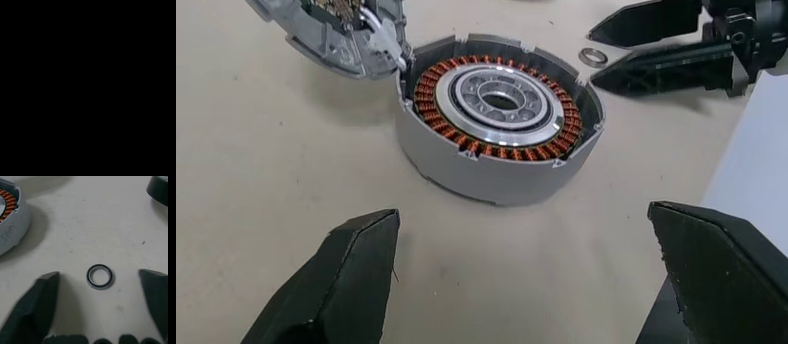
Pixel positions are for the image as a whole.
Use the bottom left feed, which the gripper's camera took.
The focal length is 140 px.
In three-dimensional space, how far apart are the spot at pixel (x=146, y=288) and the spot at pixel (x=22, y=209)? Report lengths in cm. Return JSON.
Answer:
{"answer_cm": 12.0}
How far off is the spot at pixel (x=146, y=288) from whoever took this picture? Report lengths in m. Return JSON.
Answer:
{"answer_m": 0.086}
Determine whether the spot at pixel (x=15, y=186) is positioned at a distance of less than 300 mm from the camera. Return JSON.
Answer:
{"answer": true}
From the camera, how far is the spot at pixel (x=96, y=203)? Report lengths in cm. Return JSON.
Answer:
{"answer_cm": 15.4}
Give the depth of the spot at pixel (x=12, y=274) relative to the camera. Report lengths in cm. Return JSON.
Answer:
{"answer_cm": 11.0}
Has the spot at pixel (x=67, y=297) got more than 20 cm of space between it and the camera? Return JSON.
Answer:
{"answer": false}
